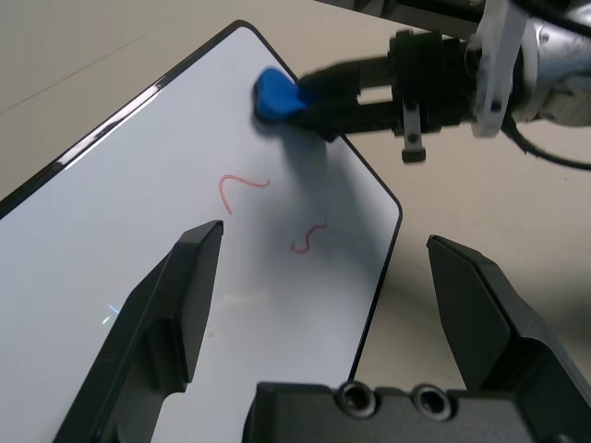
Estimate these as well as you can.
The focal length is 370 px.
Relative to the camera, the spot at (x=199, y=201) sits at a depth of 0.216m.
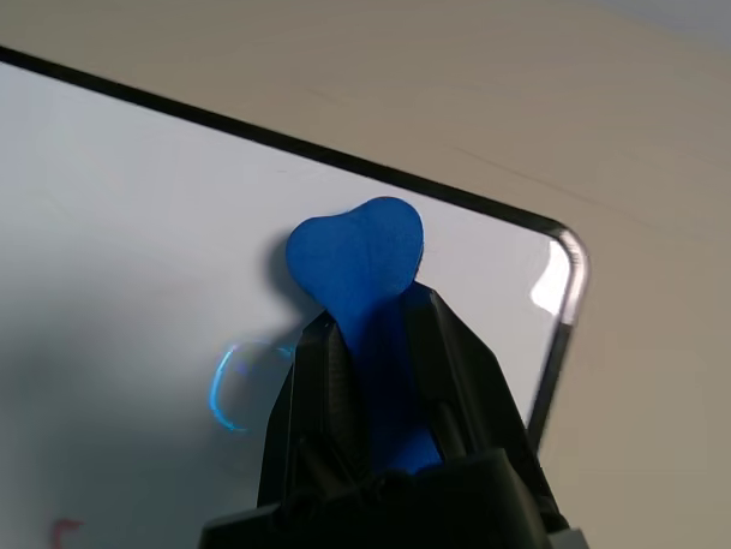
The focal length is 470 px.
Relative to the camera, the blue eraser at (x=354, y=256) sits at a depth of 0.128m.
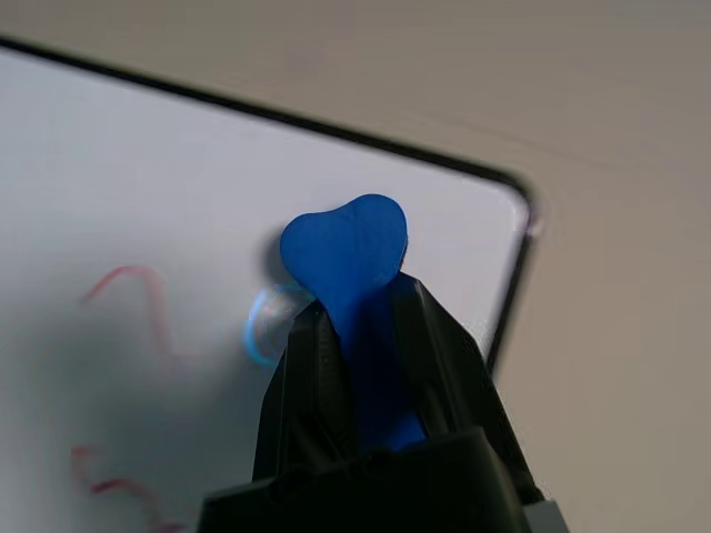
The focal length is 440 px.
Relative to the camera, the pinched waist at (x=369, y=334) sits at a depth of 0.123m.
